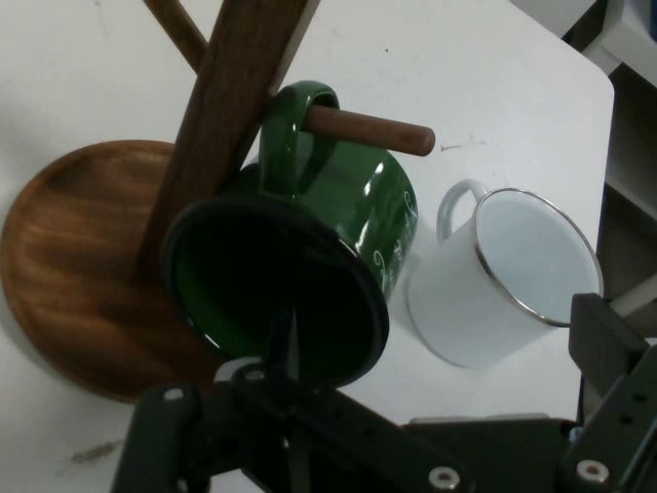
In the image, the green mug seen at (311, 230) is, relative to the white mug seen at (530, 277), on the left.
toward the white mug seen at (530, 277), the camera-relative depth direction for the green mug seen at (311, 230): farther
